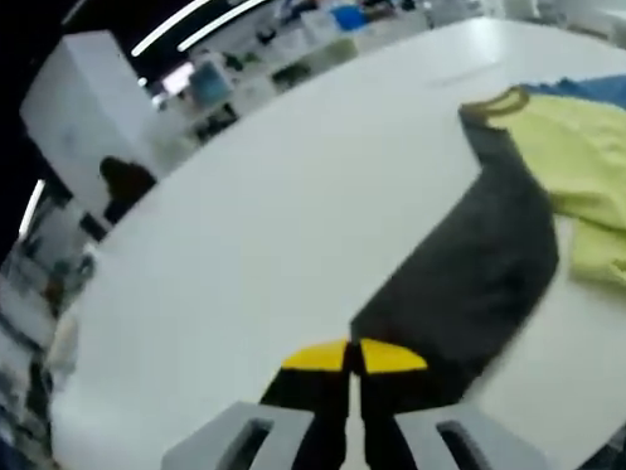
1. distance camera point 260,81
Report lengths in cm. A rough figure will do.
Approximately 198 cm.
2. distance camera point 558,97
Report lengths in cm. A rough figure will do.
Approximately 25 cm.
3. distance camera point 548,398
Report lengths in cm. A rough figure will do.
Approximately 10 cm.
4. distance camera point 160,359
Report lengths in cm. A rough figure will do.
Approximately 33 cm.
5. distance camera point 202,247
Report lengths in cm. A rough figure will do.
Approximately 46 cm.
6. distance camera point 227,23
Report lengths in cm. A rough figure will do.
Approximately 442 cm.
